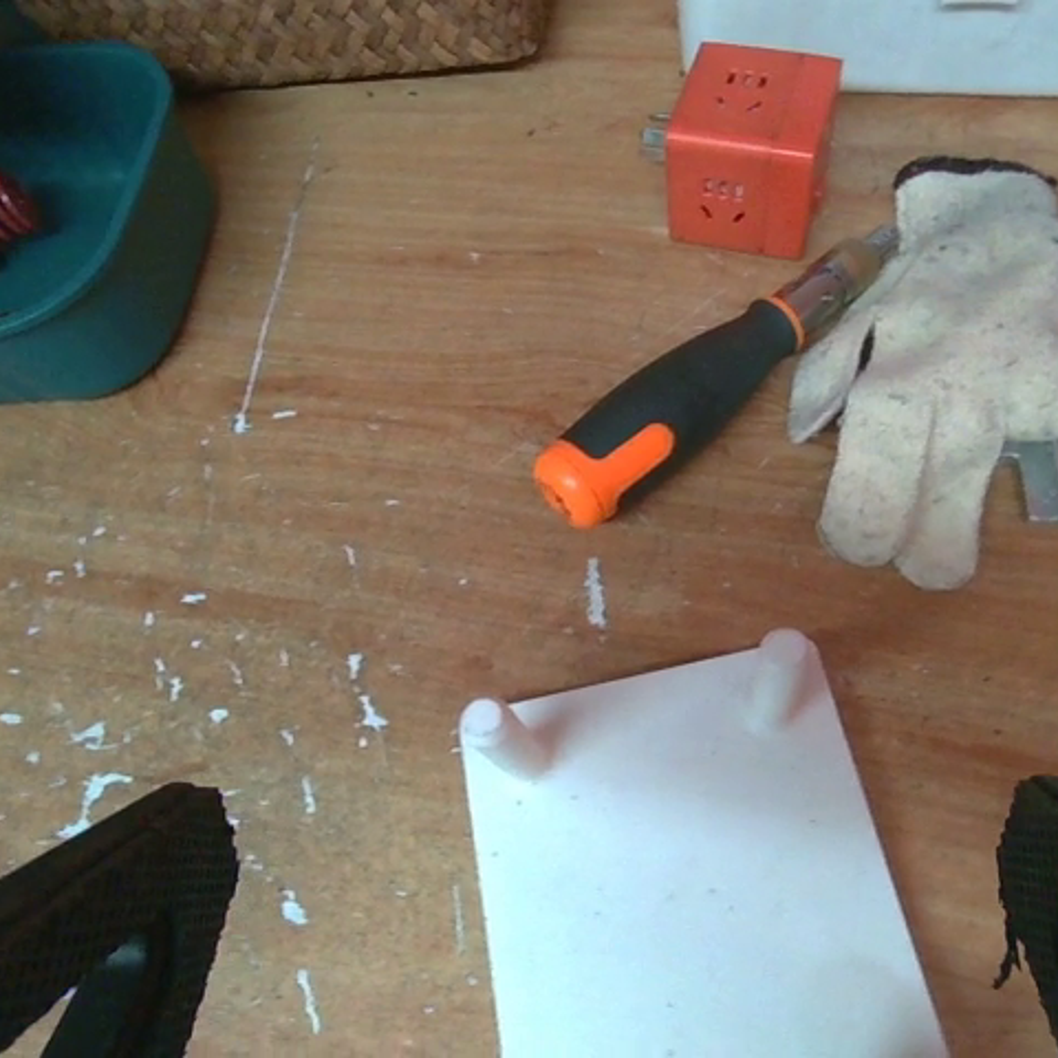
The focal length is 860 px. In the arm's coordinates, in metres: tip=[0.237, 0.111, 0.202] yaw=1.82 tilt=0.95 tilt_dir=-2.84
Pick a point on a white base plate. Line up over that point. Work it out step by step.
White base plate: pixel (691, 898)
Going straight down, the gripper lands at: (666, 909)
Error right in the picture ≈ 0.007 m
Error up in the picture ≈ 0.003 m
Picture right, in the arm's axes = (cos(yaw), sin(yaw)) = (cos(1.82), sin(1.82)) = (-0.247, 0.969)
Picture up, in the arm's axes = (-sin(yaw), cos(yaw)) = (-0.969, -0.247)
Move = error right × picture right + error up × picture up = 0.007 × (-0.247, 0.969) + 0.003 × (-0.969, -0.247) = (-0.005, 0.006) m
Goal = tip + move = (0.237, 0.111) + (-0.005, 0.006) = (0.232, 0.117) m
Distance to move = √((-0.005)² + 0.006²) = 0.008 m
Lined up already (within 0.02 m)? 0.008 < 0.02, so yes
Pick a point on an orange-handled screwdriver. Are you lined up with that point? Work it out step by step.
Orange-handled screwdriver: pixel (651, 424)
Going straight down, the gripper lands at: (666, 909)
Error right in the picture ≈ 0.000 m
Error up in the picture ≈ 0.154 m
Picture right, in the arm's axes = (cos(yaw), sin(yaw)) = (cos(1.82), sin(1.82)) = (-0.247, 0.969)
Picture up, in the arm's axes = (-sin(yaw), cos(yaw)) = (-0.969, -0.247)
Move = error right × picture right + error up × picture up = 0.000 × (-0.247, 0.969) + 0.154 × (-0.969, -0.247) = (-0.149, -0.038) m
Goal = tip + move = (0.237, 0.111) + (-0.149, -0.038) = (0.088, 0.073) m
Distance to move = √((-0.149)² + (-0.038)²) = 0.154 m
Lined up (within 0.02 m)? 0.154 ≥ 0.02, so no
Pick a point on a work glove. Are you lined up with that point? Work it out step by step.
Work glove: pixel (979, 342)
Going straight down, the gripper lands at: (666, 909)
Error right in the picture ≈ 0.111 m
Error up in the picture ≈ 0.172 m
Picture right, in the arm's axes = (cos(yaw), sin(yaw)) = (cos(1.82), sin(1.82)) = (-0.247, 0.969)
Picture up, in the arm's axes = (-sin(yaw), cos(yaw)) = (-0.969, -0.247)
Move = error right × picture right + error up × picture up = 0.111 × (-0.247, 0.969) + 0.172 × (-0.969, -0.247) = (-0.194, 0.065) m
Goal = tip + move = (0.237, 0.111) + (-0.194, 0.065) = (0.043, 0.176) m
Distance to move = √((-0.194)² + 0.065²) = 0.205 m
Lined up (within 0.02 m)? 0.205 ≥ 0.02, so no
